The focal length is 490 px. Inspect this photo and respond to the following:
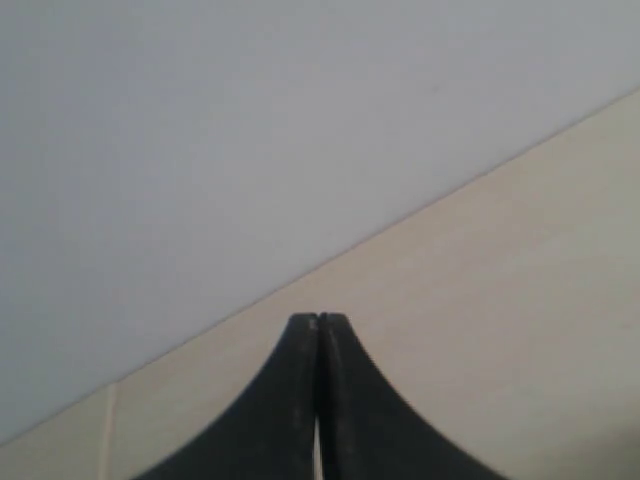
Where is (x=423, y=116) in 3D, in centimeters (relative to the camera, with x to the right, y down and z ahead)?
(9.7, -9.3, 45.3)

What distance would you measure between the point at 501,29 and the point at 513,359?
268 mm

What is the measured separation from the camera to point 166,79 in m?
0.378

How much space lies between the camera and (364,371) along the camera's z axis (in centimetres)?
8.8

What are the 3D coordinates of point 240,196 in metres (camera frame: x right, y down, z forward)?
(-0.075, -0.020, 0.471)

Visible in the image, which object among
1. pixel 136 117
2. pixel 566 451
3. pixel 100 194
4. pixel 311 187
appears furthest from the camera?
pixel 311 187

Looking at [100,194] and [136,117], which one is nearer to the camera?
[136,117]

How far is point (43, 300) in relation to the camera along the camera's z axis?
1.677 ft

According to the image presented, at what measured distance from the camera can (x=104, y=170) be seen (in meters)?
0.420

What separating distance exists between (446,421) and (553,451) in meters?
0.078

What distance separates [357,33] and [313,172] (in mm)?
136

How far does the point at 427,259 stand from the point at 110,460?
42.4 centimetres

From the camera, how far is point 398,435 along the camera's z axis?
69 millimetres

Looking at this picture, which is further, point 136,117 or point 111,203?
point 111,203

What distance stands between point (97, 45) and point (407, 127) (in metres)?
0.264

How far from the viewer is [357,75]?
16.16 inches

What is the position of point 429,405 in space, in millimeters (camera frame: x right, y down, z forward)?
(90, 153, 402)

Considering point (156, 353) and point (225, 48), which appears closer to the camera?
point (225, 48)

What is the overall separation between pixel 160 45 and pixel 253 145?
0.112m

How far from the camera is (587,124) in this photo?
19.56 inches

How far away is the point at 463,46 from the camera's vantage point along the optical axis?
1.358 feet

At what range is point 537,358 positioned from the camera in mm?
380

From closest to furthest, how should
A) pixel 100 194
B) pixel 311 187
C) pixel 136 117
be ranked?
pixel 136 117 < pixel 100 194 < pixel 311 187
